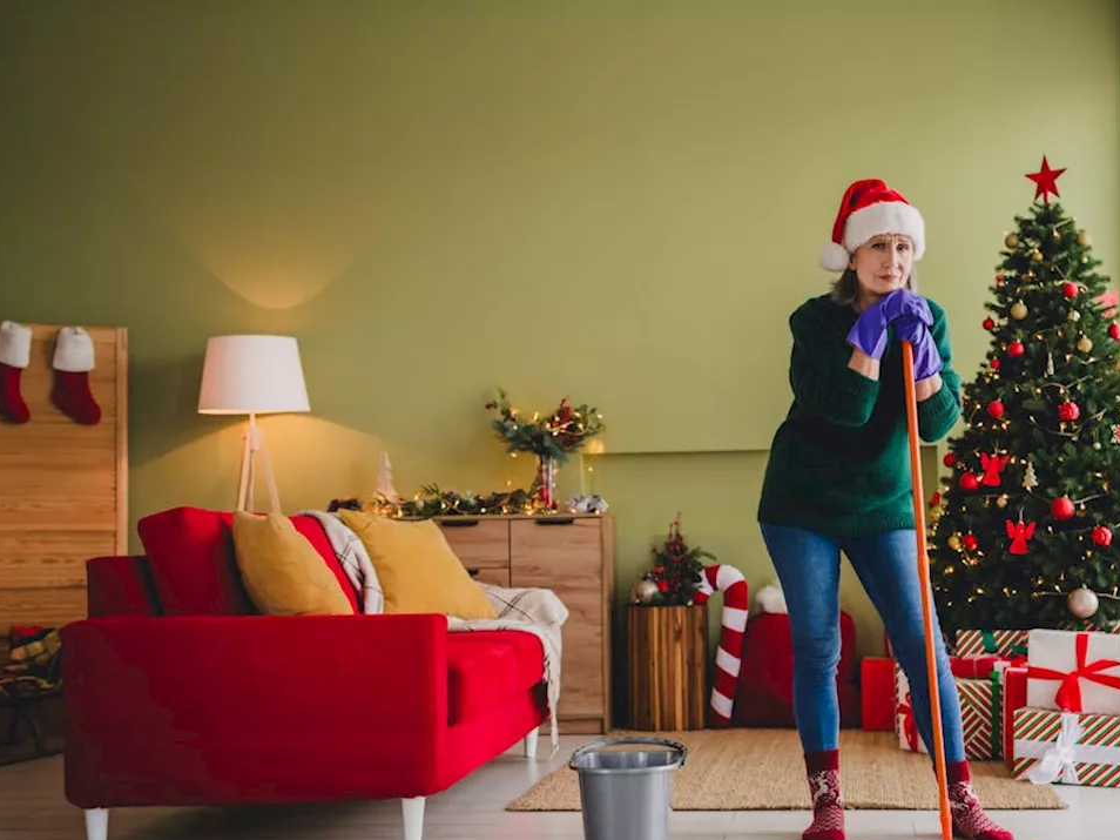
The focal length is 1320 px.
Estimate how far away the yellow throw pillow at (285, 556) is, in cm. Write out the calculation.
Edge pixels: (235, 512), (354, 612)
Real size ≈ 39.5 cm
Size in pixels = sqrt((354 - 235)^2 + (612 - 512)^2) = 155 px
Depth = focal length * real size / size in pixels = 1320 * 39.5 / 155 = 336.4 cm
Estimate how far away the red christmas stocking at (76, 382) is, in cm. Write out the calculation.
Edge pixels: (68, 326), (78, 423)
Real size ≈ 39.9 cm
Size in pixels = sqrt((78 - 68)^2 + (423 - 326)^2) = 98 px
Depth = focal length * real size / size in pixels = 1320 * 39.9 / 98 = 537.4 cm
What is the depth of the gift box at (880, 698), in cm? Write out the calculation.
Edge pixels: (877, 657), (878, 731)
Real size ≈ 28.3 cm
Size in pixels = sqrt((878 - 877)^2 + (731 - 657)^2) = 74 px
Depth = focal length * real size / size in pixels = 1320 * 28.3 / 74 = 504.8 cm
